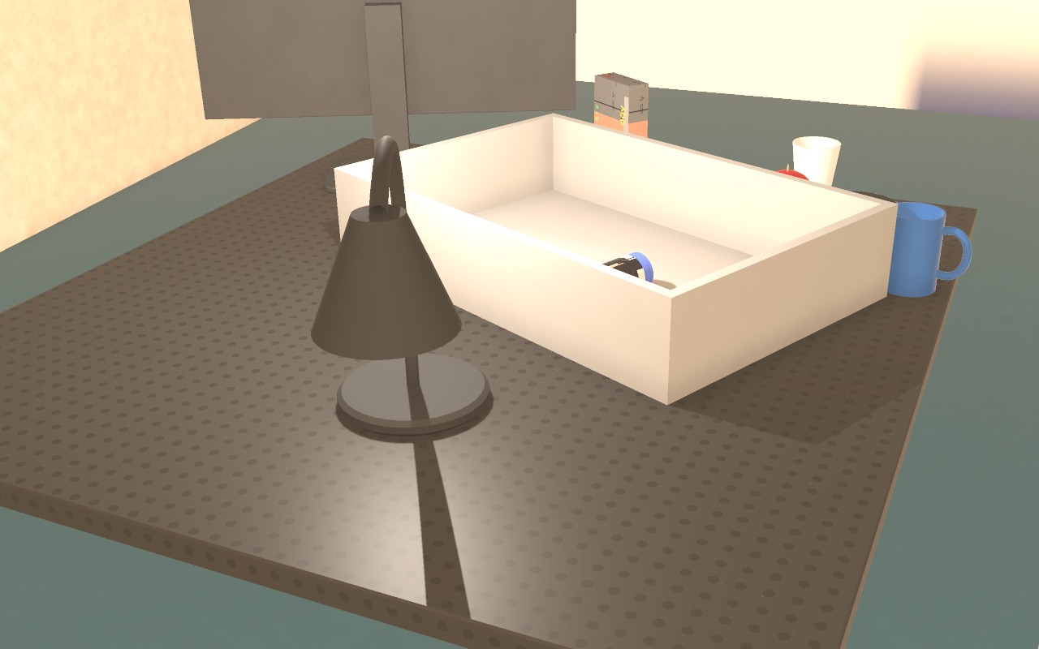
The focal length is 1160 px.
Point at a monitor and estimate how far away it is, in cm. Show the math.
Position in the image: (383, 59)
Edges: (199, 75), (575, 75)
Size in the image = 575 - 199 = 376 px
True size: about 59.4 cm
Depth = focal length * true size / size in the image = 1160 * 59.4 / 376 = 183.3 cm
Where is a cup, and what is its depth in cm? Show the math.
Position in the image: (816, 157)
Edges: (793, 153), (836, 163)
Size in the image = sqrt((836 - 793)^2 + (163 - 153)^2) = 44 px
True size: about 6.4 cm
Depth = focal length * true size / size in the image = 1160 * 6.4 / 44 = 168.7 cm
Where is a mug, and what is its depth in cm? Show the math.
Position in the image: (921, 250)
Edges: (927, 294), (935, 206)
Size in the image = sqrt((935 - 927)^2 + (294 - 206)^2) = 88 px
True size: about 11.0 cm
Depth = focal length * true size / size in the image = 1160 * 11.0 / 88 = 145.0 cm
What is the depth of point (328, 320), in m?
0.832
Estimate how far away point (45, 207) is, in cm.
440.8
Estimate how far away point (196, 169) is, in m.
5.089
